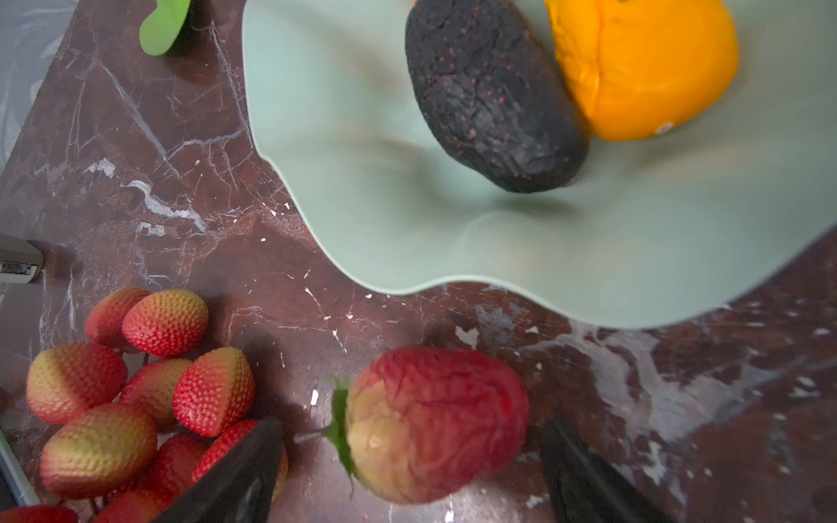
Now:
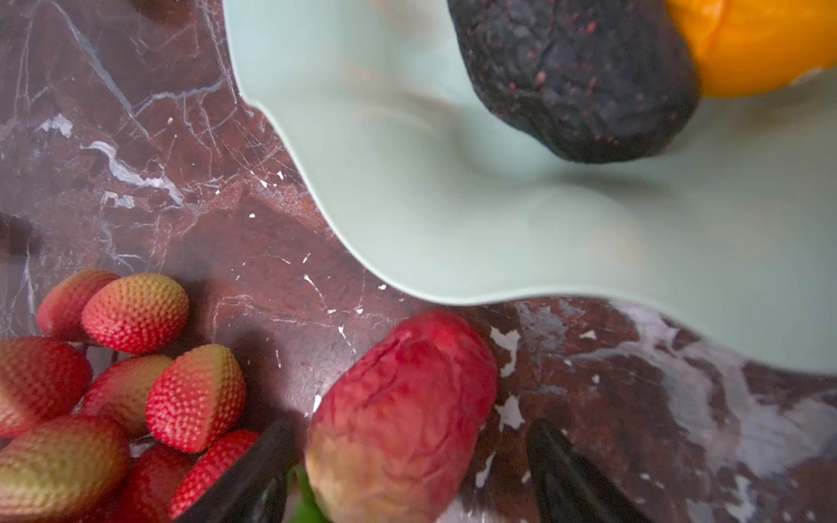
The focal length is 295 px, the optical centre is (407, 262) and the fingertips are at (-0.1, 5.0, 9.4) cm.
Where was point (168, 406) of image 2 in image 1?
[191, 395]
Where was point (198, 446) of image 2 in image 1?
[214, 430]
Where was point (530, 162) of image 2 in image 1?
[481, 191]
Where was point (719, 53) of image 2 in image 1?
[602, 112]
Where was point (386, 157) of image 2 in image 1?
[361, 193]
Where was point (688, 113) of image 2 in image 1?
[581, 155]
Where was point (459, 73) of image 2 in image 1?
[423, 125]
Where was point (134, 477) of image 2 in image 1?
[160, 458]
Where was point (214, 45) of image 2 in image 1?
[235, 101]
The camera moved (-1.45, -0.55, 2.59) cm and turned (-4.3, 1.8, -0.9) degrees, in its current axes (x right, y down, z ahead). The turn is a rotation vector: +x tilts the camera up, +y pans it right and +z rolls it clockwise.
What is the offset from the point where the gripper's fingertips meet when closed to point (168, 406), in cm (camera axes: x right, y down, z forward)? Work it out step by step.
In image 1: (191, 395)
Lens distortion: small
With the camera's turn undone = (191, 395) rotated by (4.3, -1.8, 0.9) degrees = (181, 369)
Disparity in y = 369 - 406 = -37 px
Pixels from centre = 369 - 262 = 107 px
Depth = (focal length * move down - pixels from centre * move ahead) / disparity = (295 * (-0.55) - 107 * 2.59) / (-37) = (-162.25 - 277.13) / (-37) = -439.38 / (-37) = 11.9 cm
Right of the camera ~ -9.7 cm
Down from the camera ~ 5.4 cm
From the fingertips = (right, down, depth) - fingertips = (-9.7, 5.4, 11.9) - (-0.1, 5.0, 9.4) = (-9.6, 0.4, 2.5) cm
Would the fingertips close on that exact spot? no
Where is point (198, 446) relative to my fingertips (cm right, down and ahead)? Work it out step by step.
In image 1: (214, 430)
Lens distortion: small
With the camera's turn undone = (214, 430) rotated by (4.3, -1.8, 0.9) degrees = (206, 402)
Disparity in y = 402 - 446 = -44 px
Pixels from centre = 402 - 262 = 140 px
Depth = (focal length * move down - pixels from centre * move ahead) / disparity = (295 * (-0.55) - 140 * 2.59) / (-44) = (-162.25 - 362.6) / (-44) = -524.85 / (-44) = 11.9 cm
Right of the camera ~ -8.4 cm
Down from the camera ~ 6.9 cm
From the fingertips = (right, down, depth) - fingertips = (-8.4, 6.9, 11.9) - (-0.1, 5.0, 9.4) = (-8.3, 1.9, 2.5) cm
Would the fingertips close on that exact spot? no
